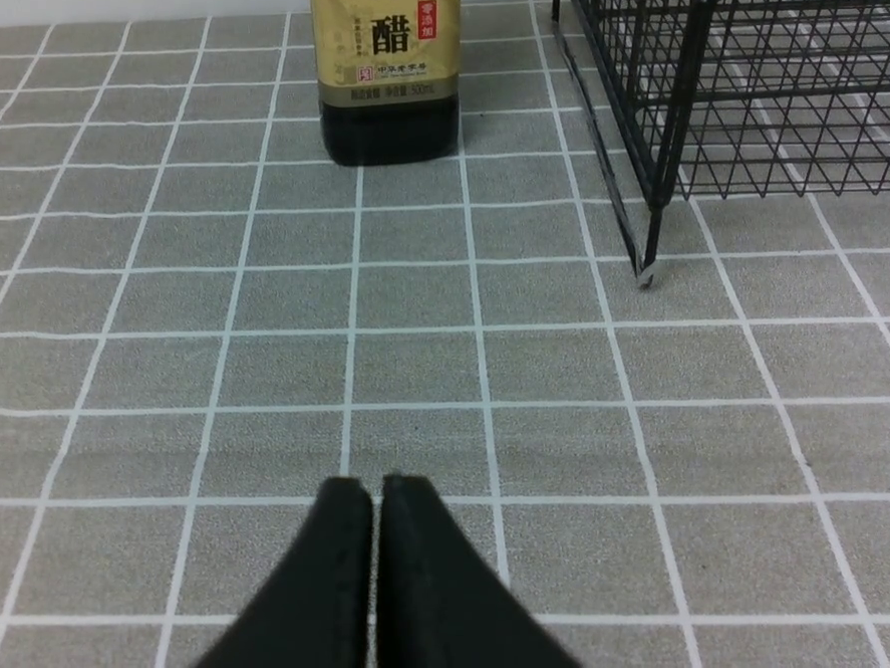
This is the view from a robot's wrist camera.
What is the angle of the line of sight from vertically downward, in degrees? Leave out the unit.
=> 46
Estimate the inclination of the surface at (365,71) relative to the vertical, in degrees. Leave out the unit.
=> 1
